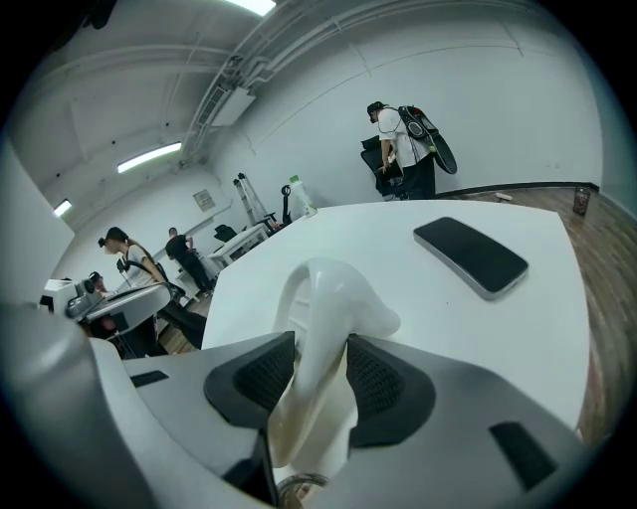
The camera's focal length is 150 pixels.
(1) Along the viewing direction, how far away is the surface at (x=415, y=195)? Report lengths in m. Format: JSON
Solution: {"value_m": 1.443}
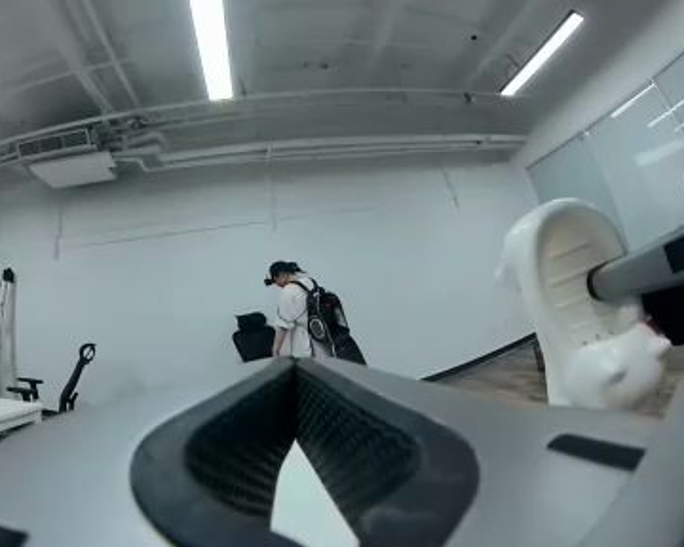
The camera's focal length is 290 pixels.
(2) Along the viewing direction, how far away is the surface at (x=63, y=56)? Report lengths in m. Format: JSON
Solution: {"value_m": 1.183}
